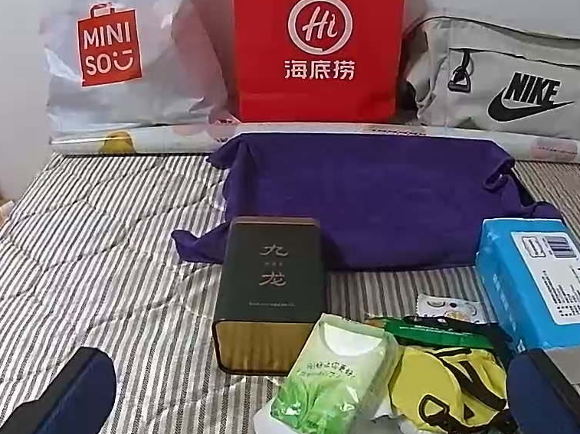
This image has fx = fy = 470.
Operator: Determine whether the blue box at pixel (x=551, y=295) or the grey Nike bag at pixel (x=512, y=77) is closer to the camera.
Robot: blue box
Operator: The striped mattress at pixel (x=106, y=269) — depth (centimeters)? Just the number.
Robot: 42.8
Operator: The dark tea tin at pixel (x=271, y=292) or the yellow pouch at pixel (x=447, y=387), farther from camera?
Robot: dark tea tin
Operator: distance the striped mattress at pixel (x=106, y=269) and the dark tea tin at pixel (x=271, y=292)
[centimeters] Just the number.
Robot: 19.9
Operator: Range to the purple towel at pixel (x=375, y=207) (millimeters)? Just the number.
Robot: 518
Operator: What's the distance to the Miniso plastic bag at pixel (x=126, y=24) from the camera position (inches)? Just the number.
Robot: 20.2
